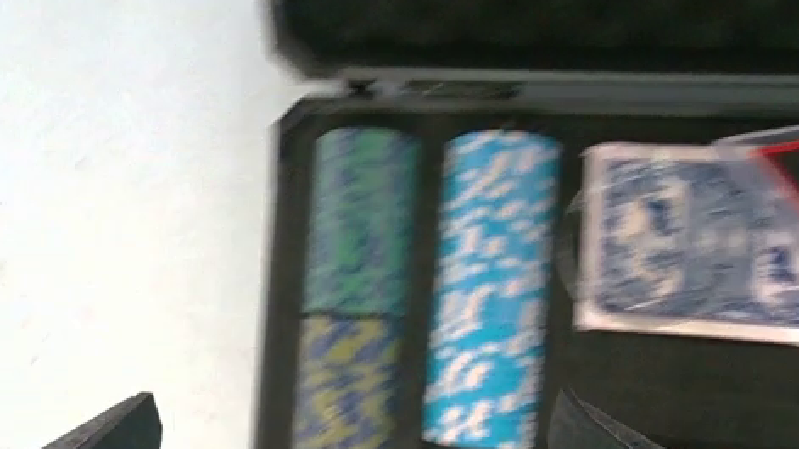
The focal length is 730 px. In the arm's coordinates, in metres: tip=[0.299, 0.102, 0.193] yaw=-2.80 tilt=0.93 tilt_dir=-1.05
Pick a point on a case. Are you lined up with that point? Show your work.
Case: at (589, 33)
Spot straight below the gripper: (432, 381)
Gap right in the picture ≈ 0.057 m
Gap up in the picture ≈ 0.127 m
Picture right, in the arm's axes = (cos(yaw), sin(yaw)) = (cos(-2.80), sin(-2.80)) = (-0.942, -0.335)
Picture up, in the arm's axes = (-sin(yaw), cos(yaw)) = (0.335, -0.942)
Move = gap right * picture right + gap up * picture up = 0.057 * (-0.942, -0.335) + 0.127 * (0.335, -0.942) = (-0.011, -0.139) m
Target = tip + move = (0.299, 0.102) + (-0.011, -0.139) = (0.288, -0.037) m
Length of the move = sqrt((-0.011)^2 + (-0.139)^2) = 0.139 m
Lined up (within 0.02 m)? 0.139 >= 0.02, so no
